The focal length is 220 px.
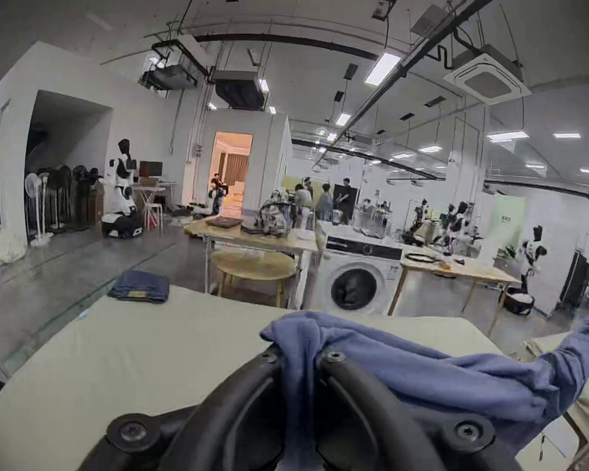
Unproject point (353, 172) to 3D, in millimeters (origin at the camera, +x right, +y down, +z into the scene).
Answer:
(2277, -2464, 8140)

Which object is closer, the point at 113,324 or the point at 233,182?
the point at 113,324

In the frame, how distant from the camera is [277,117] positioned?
5.772m

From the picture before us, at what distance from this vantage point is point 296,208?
2.868 meters

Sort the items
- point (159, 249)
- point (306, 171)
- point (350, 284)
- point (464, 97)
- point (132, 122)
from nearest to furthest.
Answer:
point (350, 284) → point (159, 249) → point (132, 122) → point (464, 97) → point (306, 171)

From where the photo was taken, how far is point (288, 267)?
189.1 cm

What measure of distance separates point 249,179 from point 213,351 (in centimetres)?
591.6

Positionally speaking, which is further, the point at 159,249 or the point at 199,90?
the point at 199,90

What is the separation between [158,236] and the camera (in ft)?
10.816

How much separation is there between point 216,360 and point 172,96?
668.9 centimetres

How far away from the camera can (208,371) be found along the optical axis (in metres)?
0.550

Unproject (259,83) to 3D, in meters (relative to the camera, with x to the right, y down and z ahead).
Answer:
(-0.881, -3.776, 4.655)

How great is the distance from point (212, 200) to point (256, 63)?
587.8 cm

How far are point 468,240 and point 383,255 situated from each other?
362.9 cm

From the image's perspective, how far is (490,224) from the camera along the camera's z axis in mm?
4017

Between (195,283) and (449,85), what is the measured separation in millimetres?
7884

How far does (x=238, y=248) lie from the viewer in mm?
2094

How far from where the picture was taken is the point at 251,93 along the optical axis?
4602mm

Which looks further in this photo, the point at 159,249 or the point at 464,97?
the point at 464,97

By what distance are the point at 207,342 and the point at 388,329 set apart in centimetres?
80.1

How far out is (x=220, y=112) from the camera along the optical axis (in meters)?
5.642

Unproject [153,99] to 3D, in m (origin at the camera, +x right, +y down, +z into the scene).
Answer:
(-3.483, -3.437, 4.123)

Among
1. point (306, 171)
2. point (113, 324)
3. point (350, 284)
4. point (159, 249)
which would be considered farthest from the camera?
point (306, 171)
